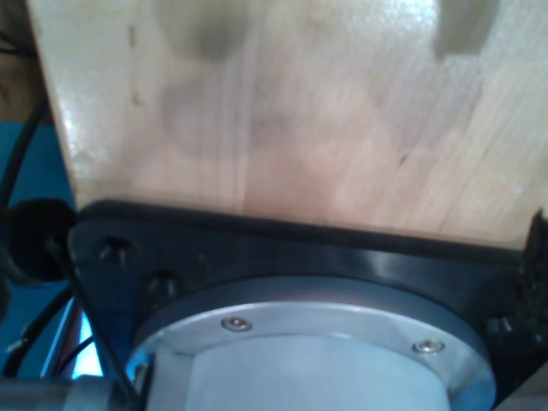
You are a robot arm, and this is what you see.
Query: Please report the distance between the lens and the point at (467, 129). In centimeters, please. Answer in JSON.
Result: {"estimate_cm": 11.0}
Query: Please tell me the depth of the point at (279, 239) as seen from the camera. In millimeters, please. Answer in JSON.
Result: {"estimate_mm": 132}
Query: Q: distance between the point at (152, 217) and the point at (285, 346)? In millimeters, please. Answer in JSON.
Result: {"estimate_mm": 49}
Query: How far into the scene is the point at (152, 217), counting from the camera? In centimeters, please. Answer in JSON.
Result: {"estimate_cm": 13.3}
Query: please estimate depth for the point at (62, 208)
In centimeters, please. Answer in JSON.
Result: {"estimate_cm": 14.7}
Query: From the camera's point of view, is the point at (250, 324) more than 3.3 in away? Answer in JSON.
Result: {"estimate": true}
